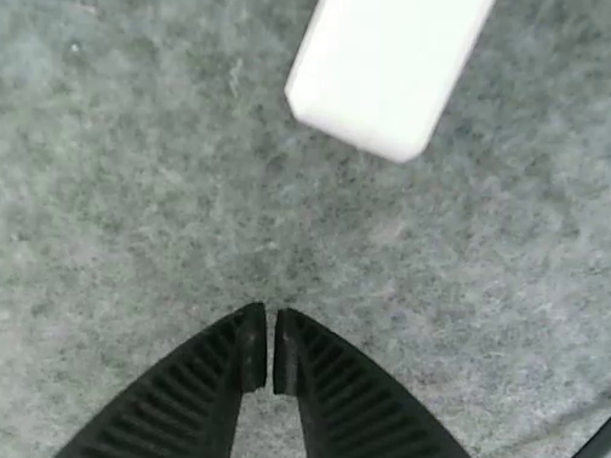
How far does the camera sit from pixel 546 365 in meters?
0.133

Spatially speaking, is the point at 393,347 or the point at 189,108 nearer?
the point at 189,108

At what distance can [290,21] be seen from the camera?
100mm

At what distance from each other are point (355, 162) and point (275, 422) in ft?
0.223

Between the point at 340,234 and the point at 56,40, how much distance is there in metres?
0.066

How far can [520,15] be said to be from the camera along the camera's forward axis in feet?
0.333

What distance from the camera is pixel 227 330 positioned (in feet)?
0.376

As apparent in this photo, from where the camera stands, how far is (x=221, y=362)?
0.348 feet

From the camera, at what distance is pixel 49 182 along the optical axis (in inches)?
4.37

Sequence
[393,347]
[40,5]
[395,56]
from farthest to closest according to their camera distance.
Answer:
[393,347] > [40,5] > [395,56]

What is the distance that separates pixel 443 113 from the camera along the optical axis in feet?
0.355

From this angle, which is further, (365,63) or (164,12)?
(164,12)

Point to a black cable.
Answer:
[609, 434]

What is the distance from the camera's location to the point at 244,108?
0.106m

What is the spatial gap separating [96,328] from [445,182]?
0.274ft

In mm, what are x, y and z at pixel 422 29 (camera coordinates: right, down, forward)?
(15, -26, 72)

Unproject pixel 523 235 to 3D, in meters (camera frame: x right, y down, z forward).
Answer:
(0.047, 0.001, 0.119)

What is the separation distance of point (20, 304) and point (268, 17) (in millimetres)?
82
